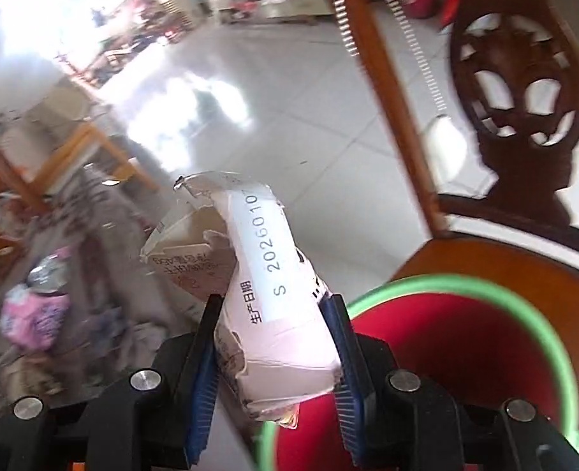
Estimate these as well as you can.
Find the depth of the carved wooden chair seen at (516,113). (Unit: cm) Round it. The z-distance from the camera to the carved wooden chair seen at (516,113) is 36 centimeters.
Compare the depth of the crushed pink-and-white carton seen at (267,266) and the spot at (6,112); which is closer to the camera? Weighing the crushed pink-and-white carton seen at (267,266) against the spot at (6,112) for camera distance, the nearer is the crushed pink-and-white carton seen at (267,266).
Looking at this photo, what's the depth of the spot at (476,433) in cm? Round it. From the viewpoint of this photo, the spot at (476,433) is 7 centimeters away.
Where along the depth axis is the spot at (289,122), counting from the camera in cm? Round it. The range from the camera to the spot at (289,122) is 185 centimeters.
Which has more distance from the camera: the spot at (396,91) or the spot at (169,112)? Ranking the spot at (169,112) and the spot at (396,91) by depth, the farther comes out as the spot at (169,112).
From this vantage point, how far off is the spot at (45,60) in cm? Round it. Looking through the camera, the spot at (45,60) is about 296 centimeters away.
